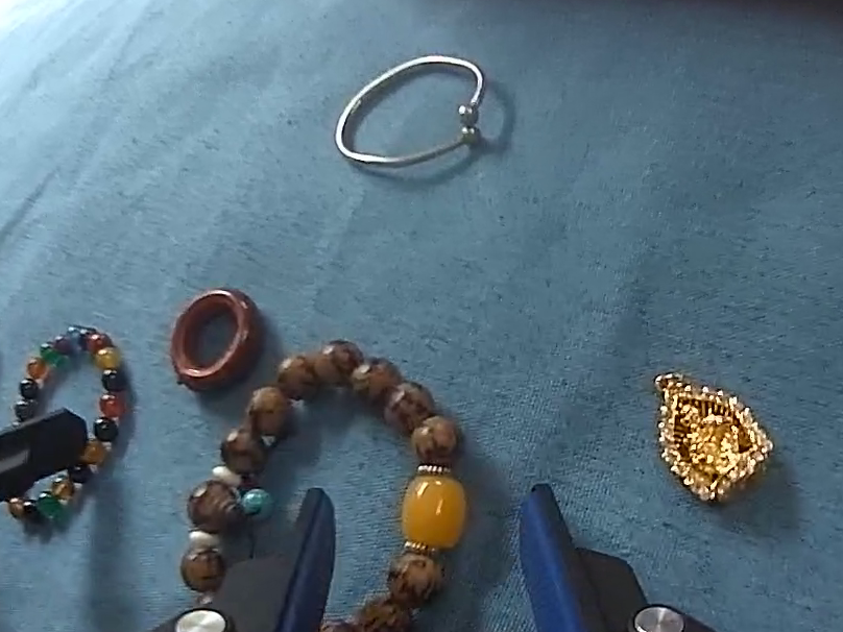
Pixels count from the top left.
the yellow bead at x=435, y=503 width estimate: 13 millimetres
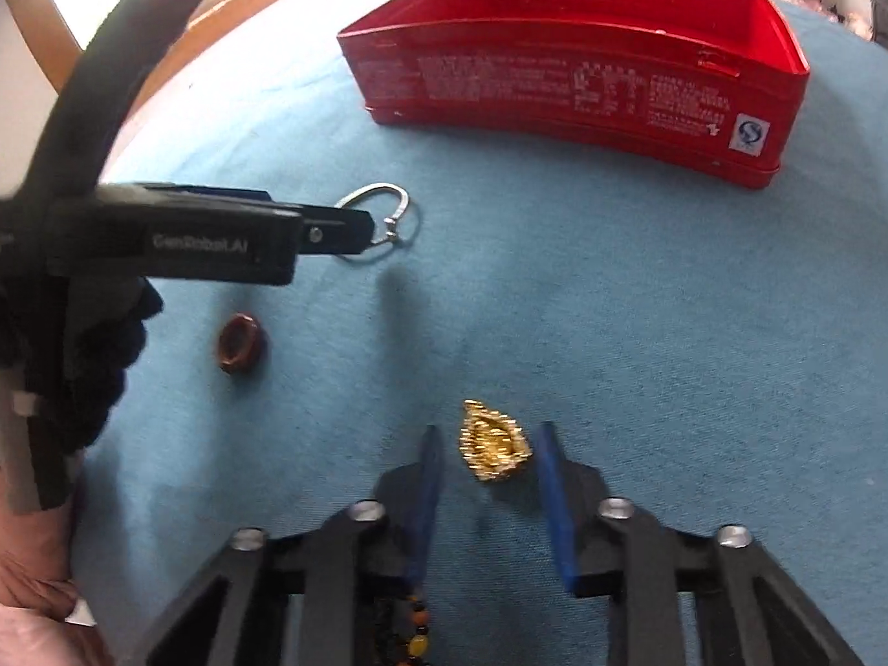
the gold pendant width estimate: 20 millimetres
